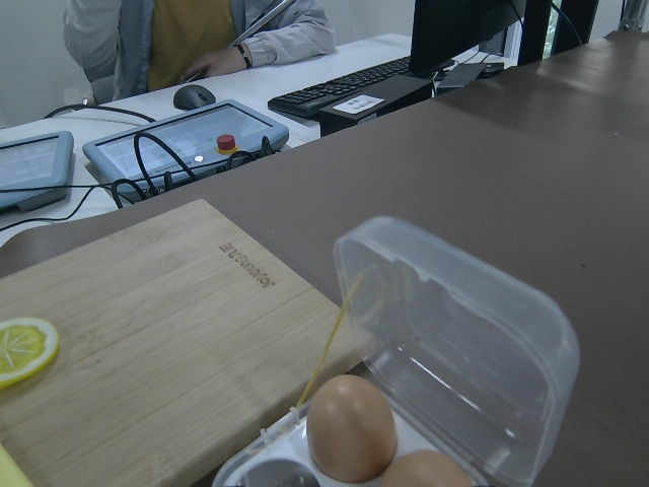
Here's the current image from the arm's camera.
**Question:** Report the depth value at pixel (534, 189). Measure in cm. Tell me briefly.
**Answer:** 48.1 cm or so.

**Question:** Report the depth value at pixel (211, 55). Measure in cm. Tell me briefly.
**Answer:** 125.0 cm or so.

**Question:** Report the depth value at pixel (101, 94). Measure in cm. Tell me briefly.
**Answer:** 157.2 cm or so.

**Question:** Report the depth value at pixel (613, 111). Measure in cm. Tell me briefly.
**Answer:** 63.6 cm or so.

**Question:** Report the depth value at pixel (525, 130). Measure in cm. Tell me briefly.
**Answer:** 59.8 cm or so.

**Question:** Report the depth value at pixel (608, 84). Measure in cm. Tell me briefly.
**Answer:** 72.2 cm or so.

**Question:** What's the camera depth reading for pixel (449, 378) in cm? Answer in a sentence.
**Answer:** Its depth is about 24.0 cm.

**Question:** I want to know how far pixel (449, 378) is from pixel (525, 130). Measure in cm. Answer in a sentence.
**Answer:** I get 45.9 cm.

